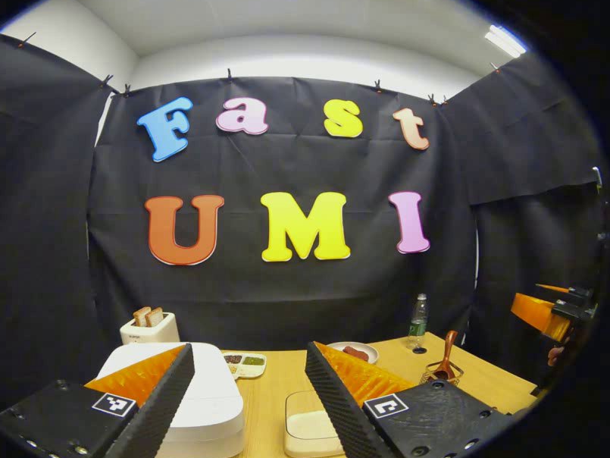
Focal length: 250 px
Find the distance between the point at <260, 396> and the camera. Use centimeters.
The point at <260, 396> sits about 43.6 centimeters away.

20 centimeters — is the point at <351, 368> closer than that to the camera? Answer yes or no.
Yes

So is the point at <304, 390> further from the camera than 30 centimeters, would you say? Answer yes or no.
Yes

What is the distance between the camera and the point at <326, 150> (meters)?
Depth: 0.934 meters.

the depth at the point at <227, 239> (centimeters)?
82.5 centimeters or so.

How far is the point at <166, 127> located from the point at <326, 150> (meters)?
It comes to 0.683 meters.

